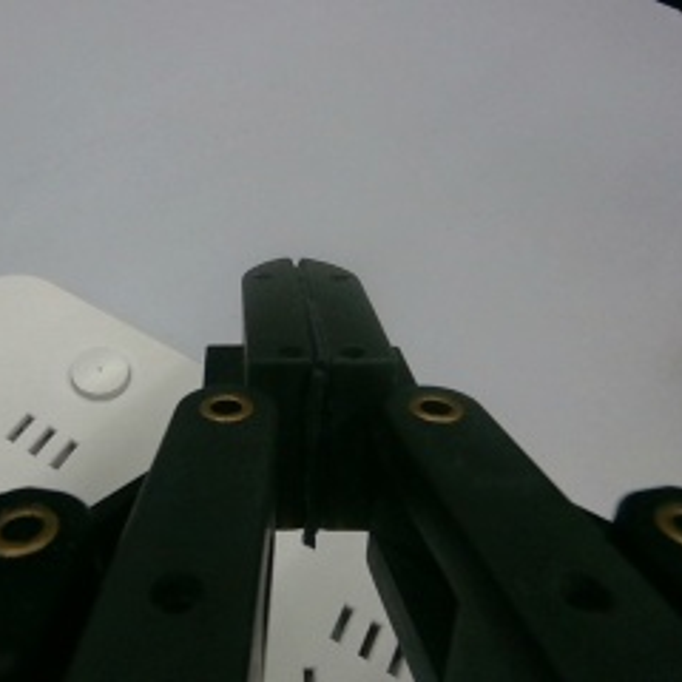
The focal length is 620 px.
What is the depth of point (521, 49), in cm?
33.8
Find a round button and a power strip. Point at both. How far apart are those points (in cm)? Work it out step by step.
Round button: pixel (100, 373), depth: about 15.4 cm
Power strip: pixel (24, 399), depth: about 14.9 cm
Offset in the image plane: about 1.8 cm
Depth offset = 15.4 - 14.9 = 0.5 cm
Total distance = sqrt(offset in the image plane^2 + depth offset^2) = sqrt(1.8^2 + 0.5^2) = 1.9 cm
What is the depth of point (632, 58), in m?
0.345
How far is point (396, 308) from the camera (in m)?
0.220
